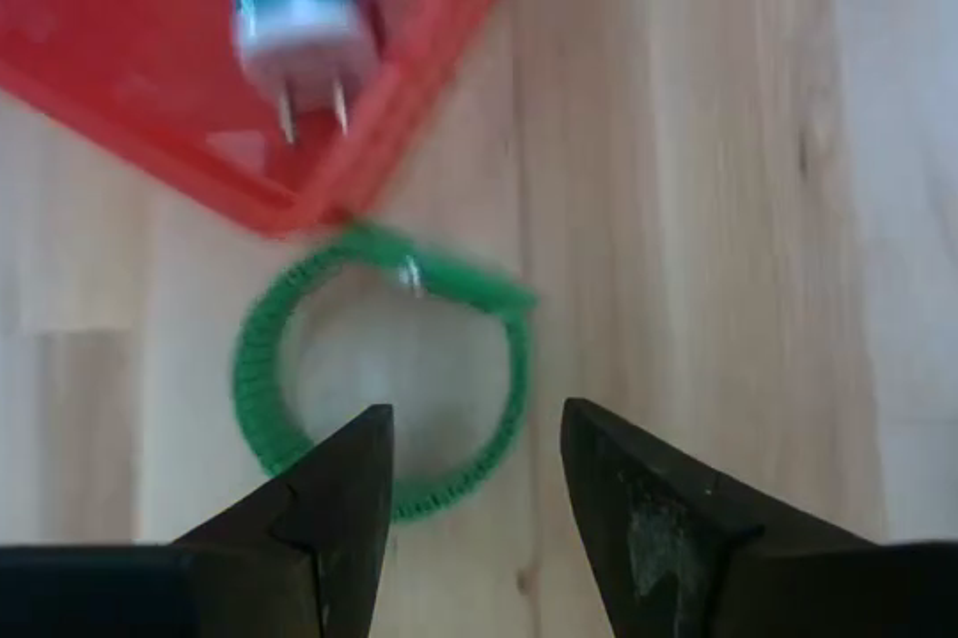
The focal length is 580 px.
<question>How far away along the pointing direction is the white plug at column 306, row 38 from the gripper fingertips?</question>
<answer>Roughly 0.037 metres ahead of the tips.</answer>
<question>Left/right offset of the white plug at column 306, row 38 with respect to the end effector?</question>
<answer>About 0.037 metres left.</answer>
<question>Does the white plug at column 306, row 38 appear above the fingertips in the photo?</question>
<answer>Yes.</answer>
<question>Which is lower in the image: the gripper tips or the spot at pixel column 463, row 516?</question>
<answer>The spot at pixel column 463, row 516 is lower in the image.</answer>
